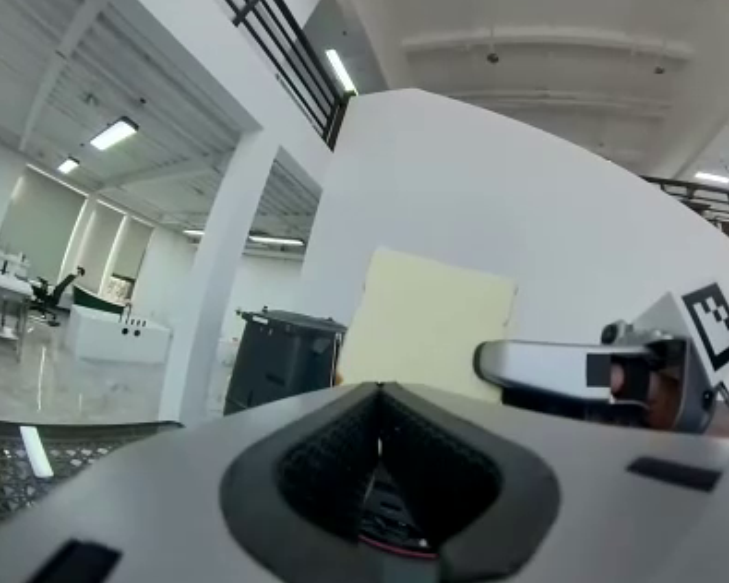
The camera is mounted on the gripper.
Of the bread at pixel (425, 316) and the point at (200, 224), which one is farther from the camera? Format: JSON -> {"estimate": "point at (200, 224)"}
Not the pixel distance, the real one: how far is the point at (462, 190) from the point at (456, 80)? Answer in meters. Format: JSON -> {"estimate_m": 4.36}
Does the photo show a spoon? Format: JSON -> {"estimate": false}
